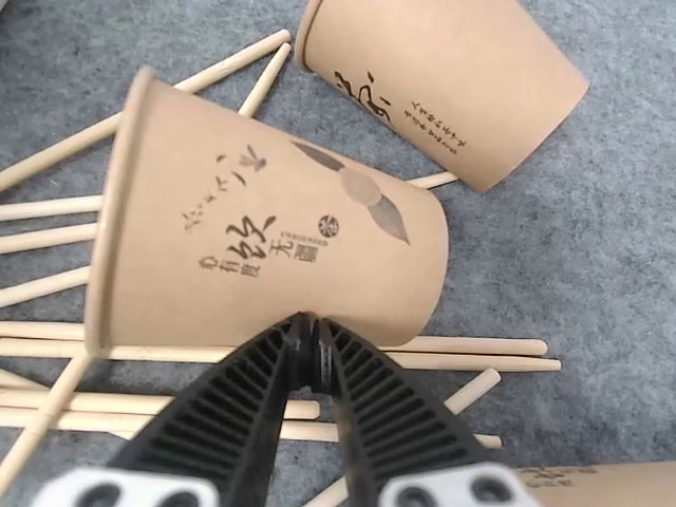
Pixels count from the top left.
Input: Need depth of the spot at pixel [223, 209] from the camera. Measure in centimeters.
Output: 10.4
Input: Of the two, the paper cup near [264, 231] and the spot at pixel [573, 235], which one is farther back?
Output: spot at pixel [573, 235]
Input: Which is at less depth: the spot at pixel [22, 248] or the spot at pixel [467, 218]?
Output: spot at pixel [22, 248]
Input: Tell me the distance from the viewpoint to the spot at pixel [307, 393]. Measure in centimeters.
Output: 16.3
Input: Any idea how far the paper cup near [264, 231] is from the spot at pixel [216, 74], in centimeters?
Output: 11.6
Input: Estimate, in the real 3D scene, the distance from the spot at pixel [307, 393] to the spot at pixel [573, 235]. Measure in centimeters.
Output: 12.3
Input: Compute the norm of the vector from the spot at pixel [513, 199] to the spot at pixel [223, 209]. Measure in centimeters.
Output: 13.5
